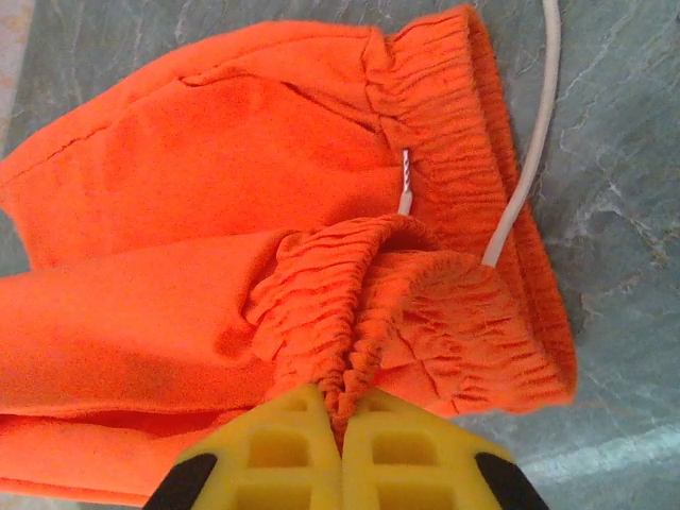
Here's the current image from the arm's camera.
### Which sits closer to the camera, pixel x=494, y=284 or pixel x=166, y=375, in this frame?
pixel x=494, y=284

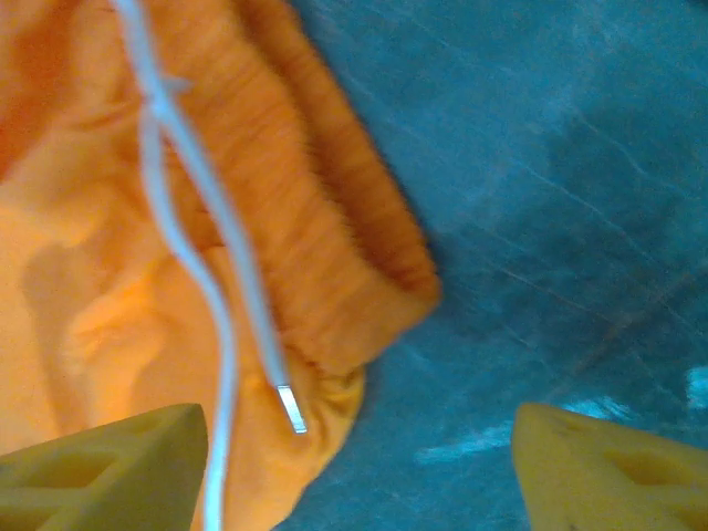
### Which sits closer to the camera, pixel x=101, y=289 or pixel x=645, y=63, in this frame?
pixel x=645, y=63

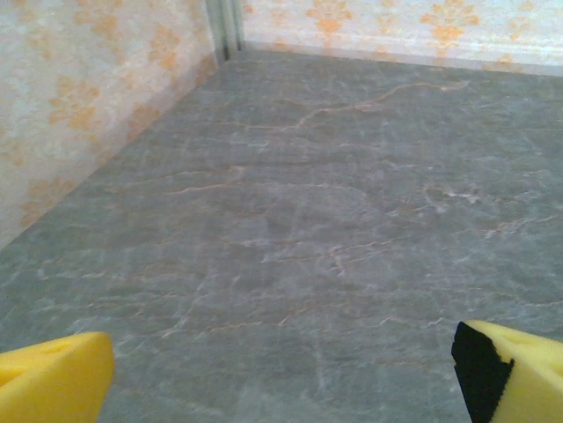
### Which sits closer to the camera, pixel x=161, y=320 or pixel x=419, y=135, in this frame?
pixel x=161, y=320

